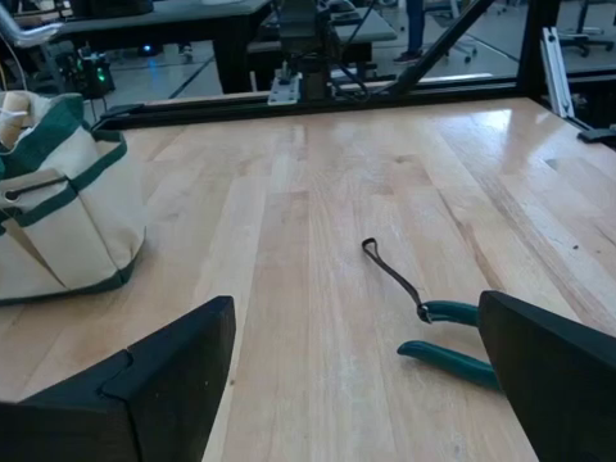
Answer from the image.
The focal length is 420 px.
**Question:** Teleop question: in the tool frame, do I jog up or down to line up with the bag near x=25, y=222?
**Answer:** down

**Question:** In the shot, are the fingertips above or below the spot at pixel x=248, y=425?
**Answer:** above

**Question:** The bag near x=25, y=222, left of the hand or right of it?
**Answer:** left

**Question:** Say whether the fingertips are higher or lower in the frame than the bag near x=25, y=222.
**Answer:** lower

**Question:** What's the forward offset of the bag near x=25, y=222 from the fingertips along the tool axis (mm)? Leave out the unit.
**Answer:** 156

